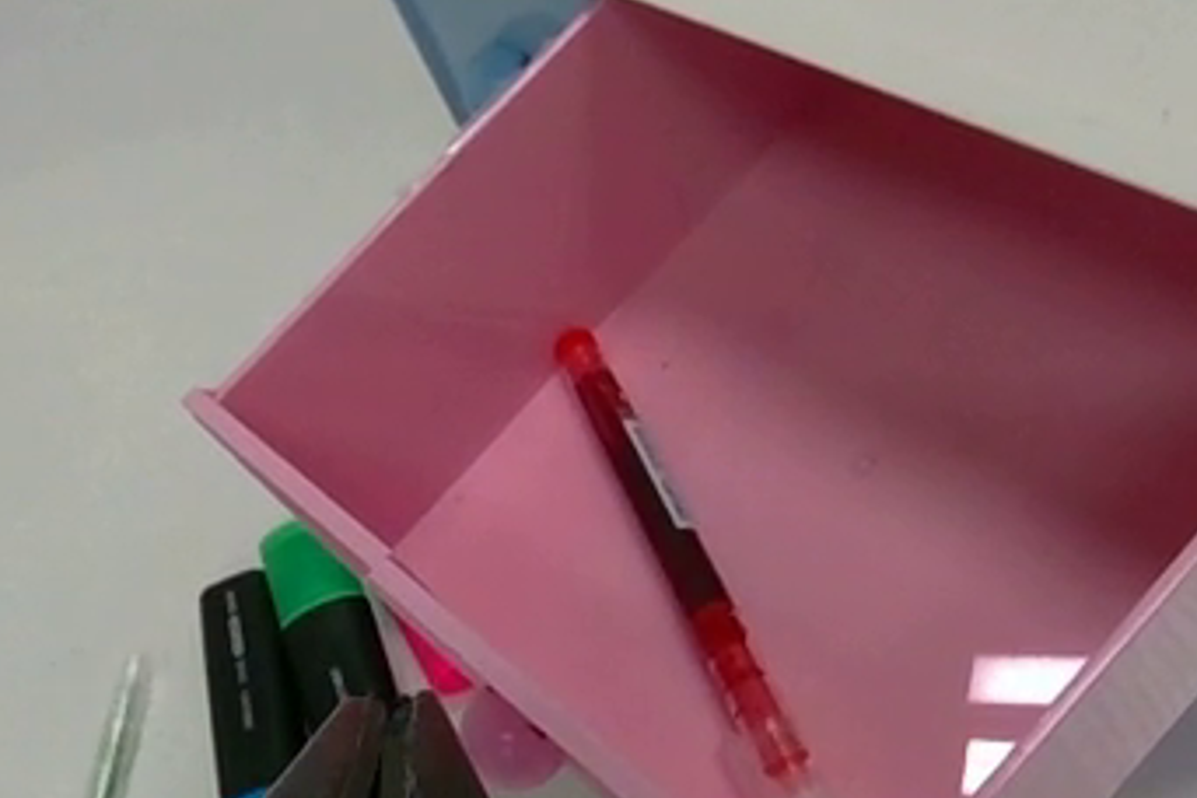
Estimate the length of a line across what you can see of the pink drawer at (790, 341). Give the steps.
Real size ≈ 15.6 cm
Edges: (515, 91), (1185, 702)
Apparent size = √((1185 - 515)² + (702 - 91)²) = 907 px
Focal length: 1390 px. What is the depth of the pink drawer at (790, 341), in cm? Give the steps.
Distance = focal length · real size / apparent size = 1390 · 15.6 / 907 = 23.9 cm
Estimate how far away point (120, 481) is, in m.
0.462
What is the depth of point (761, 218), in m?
0.303
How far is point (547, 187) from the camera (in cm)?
27.4
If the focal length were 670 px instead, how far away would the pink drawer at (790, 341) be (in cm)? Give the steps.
Distance = focal length · real size / apparent size = 670 · 15.6 / 907 = 11.5 cm
